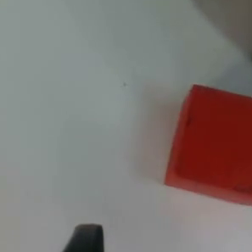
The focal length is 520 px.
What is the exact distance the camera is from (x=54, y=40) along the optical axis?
1.066ft

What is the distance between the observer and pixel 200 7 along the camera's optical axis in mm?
331

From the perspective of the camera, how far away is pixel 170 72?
1.049 feet

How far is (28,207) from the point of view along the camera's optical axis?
0.981 feet

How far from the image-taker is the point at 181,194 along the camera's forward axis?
30.1cm

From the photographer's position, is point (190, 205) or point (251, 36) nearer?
point (190, 205)

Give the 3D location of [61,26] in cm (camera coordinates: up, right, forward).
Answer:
(6.3, -4.1, 32.7)

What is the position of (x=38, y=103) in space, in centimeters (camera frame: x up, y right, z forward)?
(1.3, -5.3, 31.4)

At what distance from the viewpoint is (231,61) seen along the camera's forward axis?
12.67 inches

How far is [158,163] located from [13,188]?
0.282ft

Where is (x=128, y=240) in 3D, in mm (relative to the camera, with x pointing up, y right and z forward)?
(-64, 1, 295)

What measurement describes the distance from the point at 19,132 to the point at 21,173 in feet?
0.081

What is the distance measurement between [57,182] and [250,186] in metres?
0.113

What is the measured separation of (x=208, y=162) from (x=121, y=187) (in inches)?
2.64

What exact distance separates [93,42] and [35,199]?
102 millimetres

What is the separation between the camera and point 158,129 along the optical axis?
0.311m

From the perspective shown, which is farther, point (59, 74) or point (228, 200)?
point (59, 74)

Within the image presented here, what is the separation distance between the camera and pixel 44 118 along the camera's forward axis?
31.2cm

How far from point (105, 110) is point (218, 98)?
7.9 centimetres

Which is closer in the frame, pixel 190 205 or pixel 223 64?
pixel 190 205

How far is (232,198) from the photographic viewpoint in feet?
0.904
